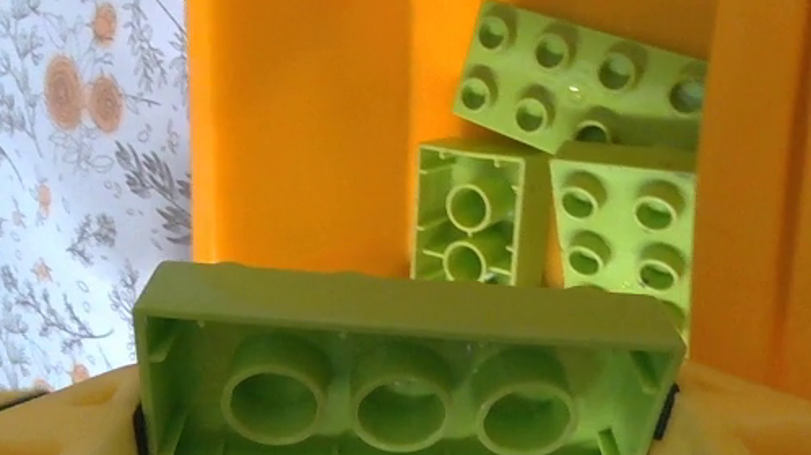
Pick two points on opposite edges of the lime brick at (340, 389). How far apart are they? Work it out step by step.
True size ~ 6.4 cm
Edges: (141, 380), (669, 406)
Apparent size = sqrt((669 - 141)**2 + (406 - 380)**2) = 529 px
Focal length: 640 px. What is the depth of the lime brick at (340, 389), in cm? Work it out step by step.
Distance = focal length * true size / apparent size = 640 * 6.4 / 529 = 7.7 cm
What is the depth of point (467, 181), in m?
0.167
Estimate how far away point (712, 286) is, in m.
0.085
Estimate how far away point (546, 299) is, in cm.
8.1
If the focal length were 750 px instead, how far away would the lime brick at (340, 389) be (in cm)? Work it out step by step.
Distance = focal length * true size / apparent size = 750 * 6.4 / 529 = 9.1 cm
